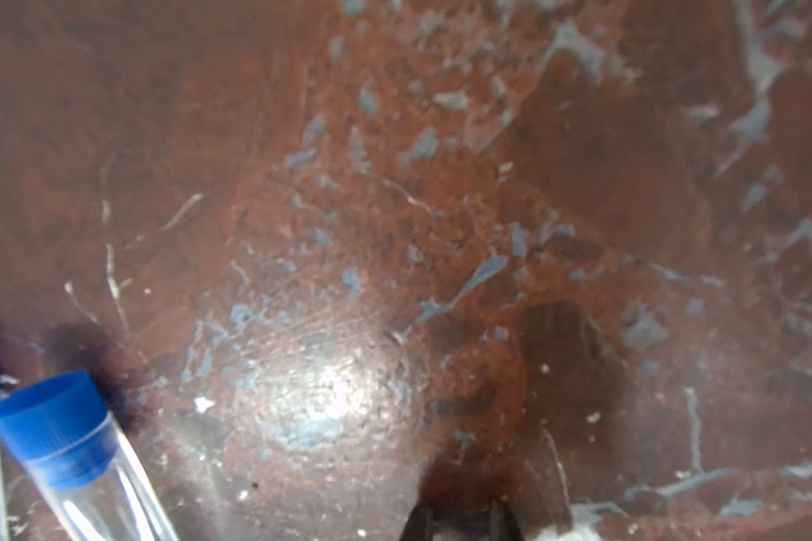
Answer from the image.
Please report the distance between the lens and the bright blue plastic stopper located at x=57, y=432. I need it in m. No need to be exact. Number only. 0.08
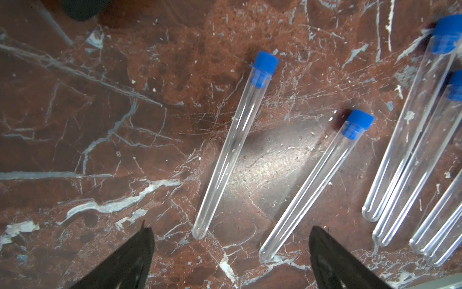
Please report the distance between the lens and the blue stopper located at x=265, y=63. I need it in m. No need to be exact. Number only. 0.11
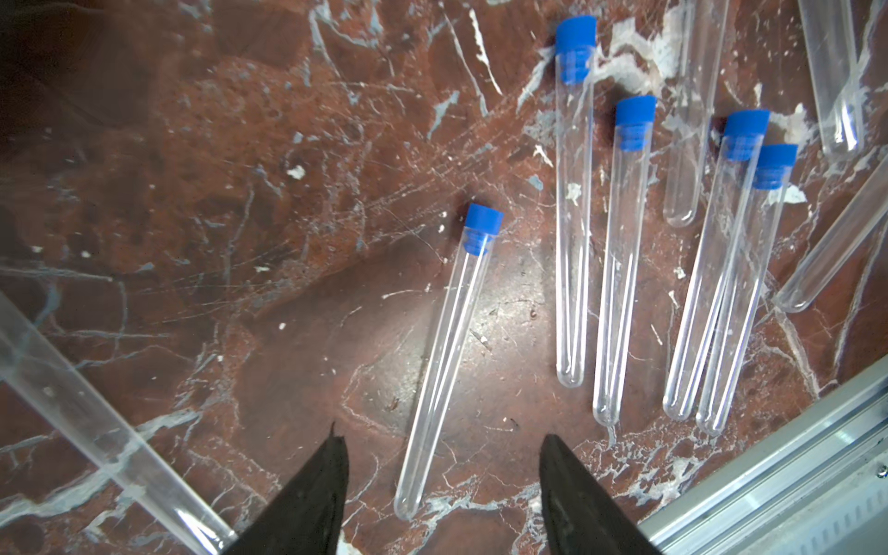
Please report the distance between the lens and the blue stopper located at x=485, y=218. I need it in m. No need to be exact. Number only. 0.13
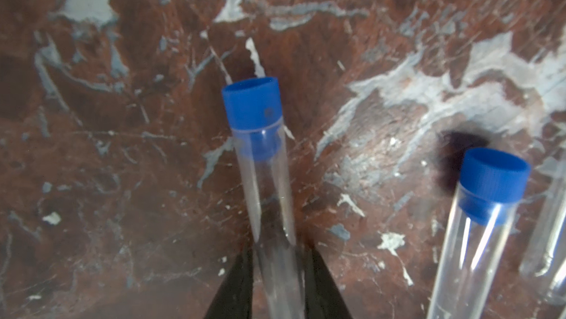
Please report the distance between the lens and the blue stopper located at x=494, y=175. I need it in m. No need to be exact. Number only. 0.07
